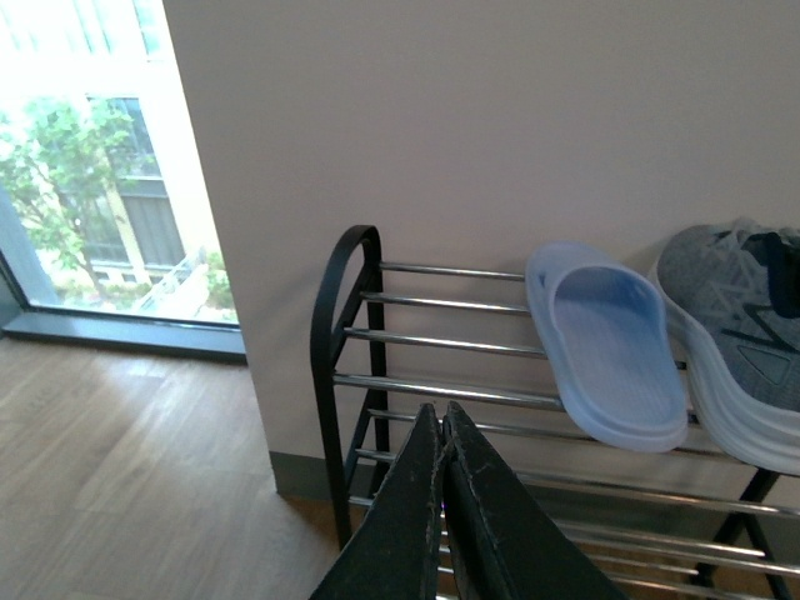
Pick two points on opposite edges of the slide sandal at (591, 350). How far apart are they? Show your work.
Actual span: about 9.2 cm
Opposite edges: (550, 361), (665, 332)
Span in the image = sqrt((665 - 550)^2 + (361 - 332)^2) = 119 px
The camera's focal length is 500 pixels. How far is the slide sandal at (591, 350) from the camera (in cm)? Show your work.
Distance = focal length * actual span / span in the image = 500 * 9.2 / 119 = 38.7 cm
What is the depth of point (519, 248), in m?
0.539
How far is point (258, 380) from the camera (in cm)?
72.4
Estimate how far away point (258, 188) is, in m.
0.546
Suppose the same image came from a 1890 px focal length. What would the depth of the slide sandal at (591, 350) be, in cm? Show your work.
Distance = focal length * actual span / span in the image = 1890 * 9.2 / 119 = 146.1 cm
